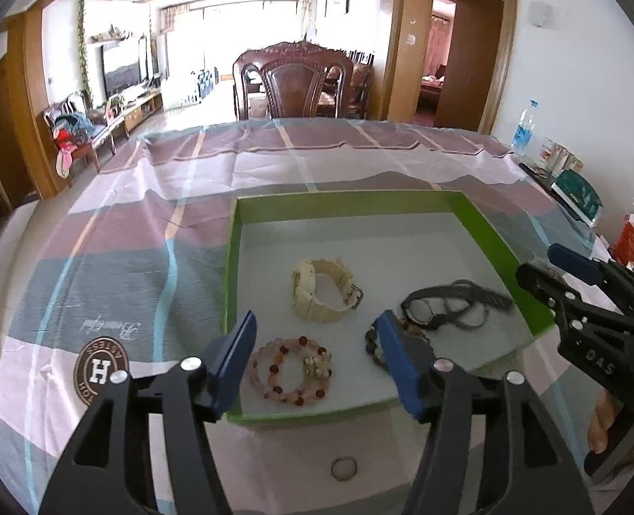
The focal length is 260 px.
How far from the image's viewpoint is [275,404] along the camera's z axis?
18.1cm

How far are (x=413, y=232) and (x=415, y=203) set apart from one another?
4.7 cm

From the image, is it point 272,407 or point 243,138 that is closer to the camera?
point 272,407

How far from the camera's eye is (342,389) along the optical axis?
0.195 meters

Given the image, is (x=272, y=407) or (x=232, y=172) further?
(x=232, y=172)

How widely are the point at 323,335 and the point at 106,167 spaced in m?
0.644

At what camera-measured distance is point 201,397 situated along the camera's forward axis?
0.063 metres

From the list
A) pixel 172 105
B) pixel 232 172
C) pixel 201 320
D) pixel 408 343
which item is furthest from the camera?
pixel 172 105

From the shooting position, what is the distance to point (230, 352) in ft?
0.276

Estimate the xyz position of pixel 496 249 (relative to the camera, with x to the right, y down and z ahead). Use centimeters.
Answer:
(20.1, -0.7, 24.0)

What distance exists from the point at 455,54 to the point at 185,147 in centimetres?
337.1

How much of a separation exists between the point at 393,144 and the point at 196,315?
548 millimetres

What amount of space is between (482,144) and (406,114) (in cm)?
161.2

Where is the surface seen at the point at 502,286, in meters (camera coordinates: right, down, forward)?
(0.207, 0.034, 0.234)

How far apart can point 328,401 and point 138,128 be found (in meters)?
4.261

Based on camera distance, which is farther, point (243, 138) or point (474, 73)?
point (474, 73)

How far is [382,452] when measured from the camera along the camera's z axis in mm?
158

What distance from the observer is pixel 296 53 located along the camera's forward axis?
0.729 metres

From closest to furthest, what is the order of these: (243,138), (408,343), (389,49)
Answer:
1. (408,343)
2. (243,138)
3. (389,49)

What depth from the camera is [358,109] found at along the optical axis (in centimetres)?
229.9

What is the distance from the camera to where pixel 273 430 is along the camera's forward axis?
0.553 ft

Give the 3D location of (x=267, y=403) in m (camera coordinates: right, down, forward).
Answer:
(-0.039, 0.116, 0.181)

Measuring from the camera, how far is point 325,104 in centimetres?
220.1
